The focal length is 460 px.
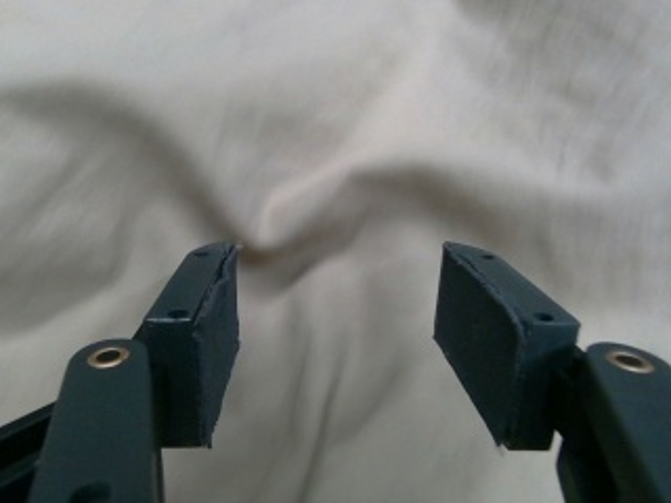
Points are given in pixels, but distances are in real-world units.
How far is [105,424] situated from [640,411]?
0.216 ft

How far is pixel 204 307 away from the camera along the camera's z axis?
0.247ft

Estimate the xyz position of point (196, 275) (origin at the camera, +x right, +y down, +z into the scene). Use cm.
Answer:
(-2.7, 0.5, 8.5)

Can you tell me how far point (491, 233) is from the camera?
0.619ft

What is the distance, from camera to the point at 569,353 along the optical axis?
7.5 centimetres

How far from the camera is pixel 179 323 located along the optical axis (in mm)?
68

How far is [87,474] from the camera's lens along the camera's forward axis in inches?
1.75

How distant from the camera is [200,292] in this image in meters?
0.078

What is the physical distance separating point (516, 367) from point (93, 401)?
64 mm

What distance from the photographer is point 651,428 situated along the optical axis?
58 mm

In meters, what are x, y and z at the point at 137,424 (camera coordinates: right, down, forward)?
(-0.023, 0.020, 0.052)

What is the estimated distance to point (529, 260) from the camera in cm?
19.0

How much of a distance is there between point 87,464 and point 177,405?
0.081 ft

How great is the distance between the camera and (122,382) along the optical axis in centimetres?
5.8

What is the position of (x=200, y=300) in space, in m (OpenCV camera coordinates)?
(-0.023, 0.008, 0.075)
